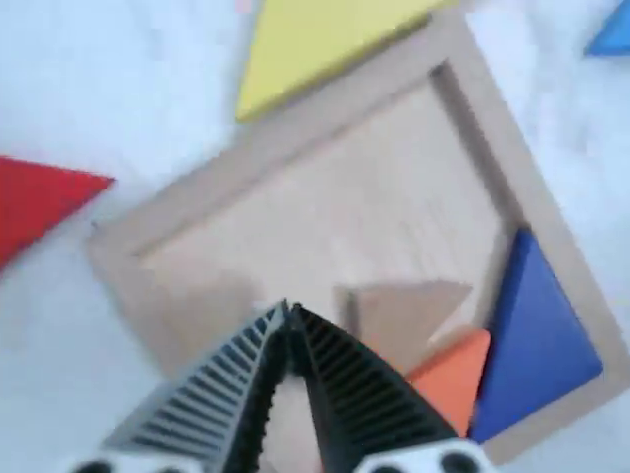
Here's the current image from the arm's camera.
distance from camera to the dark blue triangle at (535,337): 13.3 cm
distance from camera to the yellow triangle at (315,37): 12.3 cm
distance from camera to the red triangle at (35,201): 12.3 cm
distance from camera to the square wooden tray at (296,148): 12.6 cm
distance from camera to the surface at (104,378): 13.6 cm
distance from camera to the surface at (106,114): 13.0 cm
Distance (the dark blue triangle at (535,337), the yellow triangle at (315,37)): 10.6 cm
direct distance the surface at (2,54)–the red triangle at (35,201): 4.4 cm
